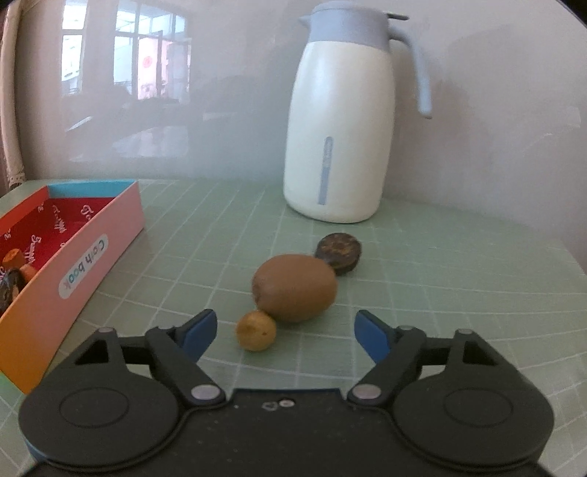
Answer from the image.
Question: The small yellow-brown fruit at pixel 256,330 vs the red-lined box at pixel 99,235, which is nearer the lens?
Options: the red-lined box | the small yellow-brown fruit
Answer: the small yellow-brown fruit

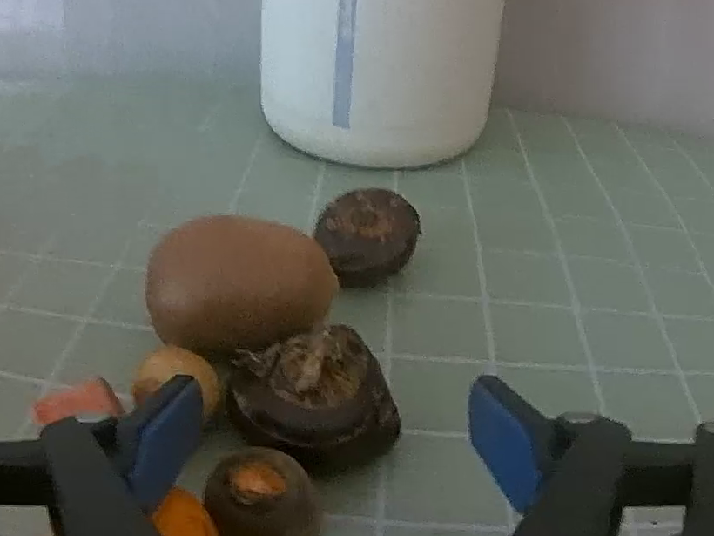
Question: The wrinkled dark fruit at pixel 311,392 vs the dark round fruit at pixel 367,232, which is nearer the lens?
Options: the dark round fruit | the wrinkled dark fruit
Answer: the wrinkled dark fruit

